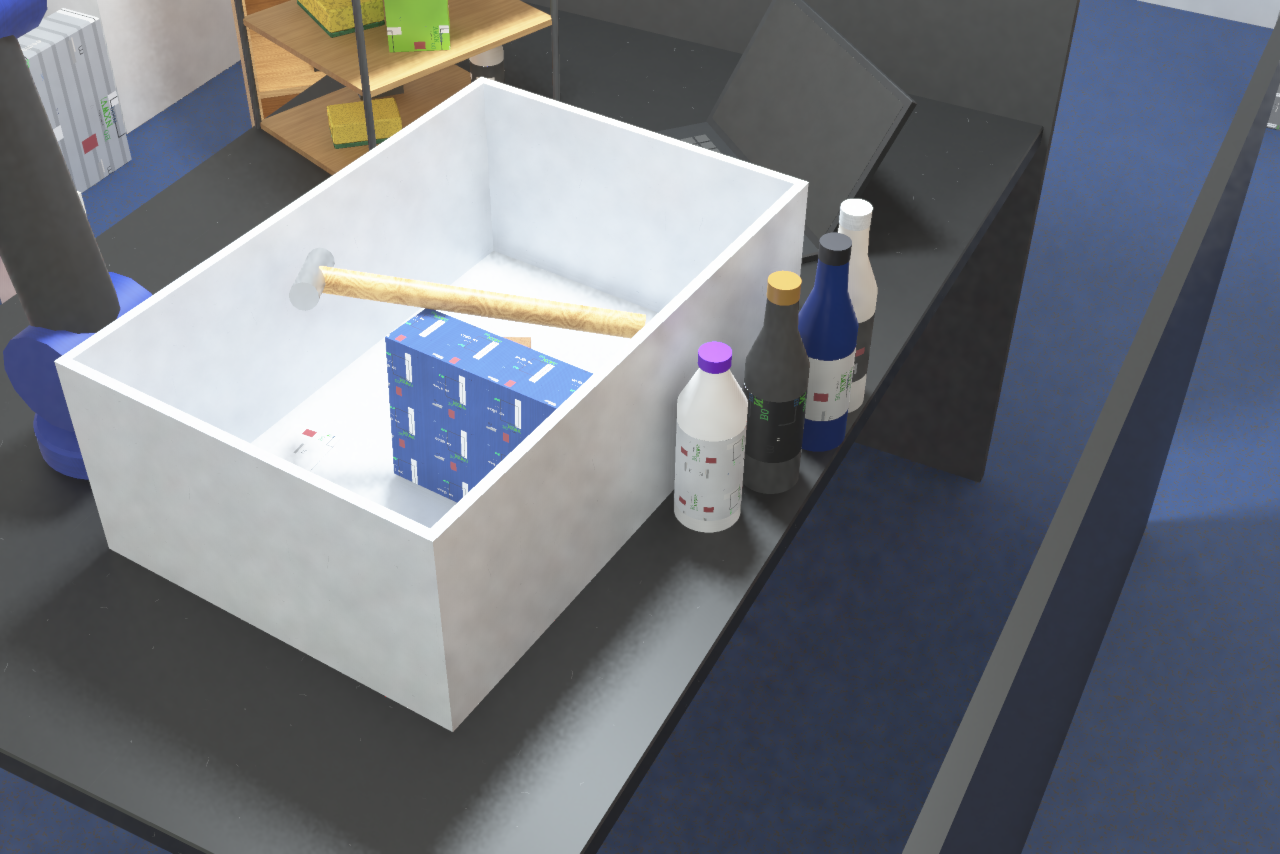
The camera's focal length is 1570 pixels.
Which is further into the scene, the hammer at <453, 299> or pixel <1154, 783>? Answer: pixel <1154, 783>
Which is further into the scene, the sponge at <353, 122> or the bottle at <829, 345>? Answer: sponge
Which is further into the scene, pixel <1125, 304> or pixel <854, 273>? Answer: pixel <1125, 304>
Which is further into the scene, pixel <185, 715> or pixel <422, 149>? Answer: pixel <422, 149>
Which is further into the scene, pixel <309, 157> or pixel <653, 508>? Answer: pixel <309, 157>
